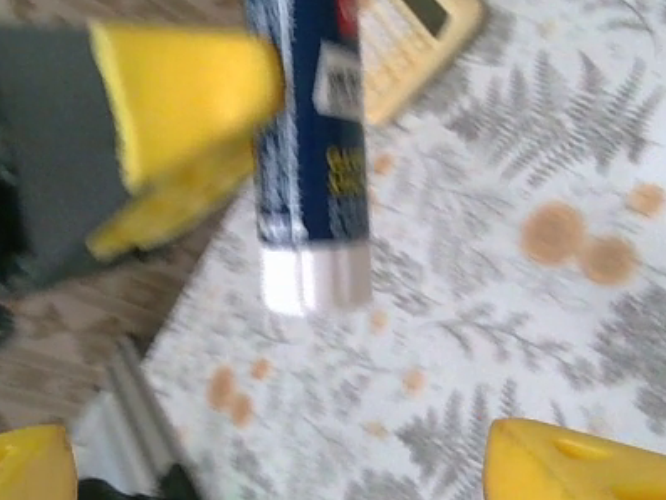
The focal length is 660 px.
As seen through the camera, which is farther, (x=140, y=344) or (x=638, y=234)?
(x=140, y=344)

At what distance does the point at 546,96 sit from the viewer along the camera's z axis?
45.4 centimetres

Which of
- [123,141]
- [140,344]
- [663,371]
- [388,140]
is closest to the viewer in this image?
[123,141]

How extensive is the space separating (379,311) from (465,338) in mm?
80

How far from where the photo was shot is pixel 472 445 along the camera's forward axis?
0.40 m

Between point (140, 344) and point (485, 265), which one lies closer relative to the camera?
point (485, 265)

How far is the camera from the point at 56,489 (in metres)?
0.09

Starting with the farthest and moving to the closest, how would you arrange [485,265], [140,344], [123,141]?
[140,344]
[485,265]
[123,141]

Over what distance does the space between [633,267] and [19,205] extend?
0.33 m

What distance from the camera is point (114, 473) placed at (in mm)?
680

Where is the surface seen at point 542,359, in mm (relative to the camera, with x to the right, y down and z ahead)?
(119, 62, 391)

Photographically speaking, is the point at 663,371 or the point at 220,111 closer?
the point at 220,111

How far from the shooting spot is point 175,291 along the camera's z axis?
2.577ft

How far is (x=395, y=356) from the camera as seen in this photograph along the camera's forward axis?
46.9 centimetres

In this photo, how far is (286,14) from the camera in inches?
5.09

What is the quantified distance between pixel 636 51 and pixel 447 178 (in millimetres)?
148

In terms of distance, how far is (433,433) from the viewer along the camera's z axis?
0.42 meters

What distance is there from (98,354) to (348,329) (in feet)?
1.29

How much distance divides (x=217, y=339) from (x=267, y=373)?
0.09m

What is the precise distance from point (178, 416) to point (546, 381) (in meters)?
0.38

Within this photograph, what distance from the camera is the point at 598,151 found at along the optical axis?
1.350 ft

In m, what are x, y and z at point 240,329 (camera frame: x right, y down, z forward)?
(-0.086, 0.073, 0.611)

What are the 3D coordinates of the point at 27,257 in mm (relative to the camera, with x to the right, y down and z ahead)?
(-70, 2, 146)
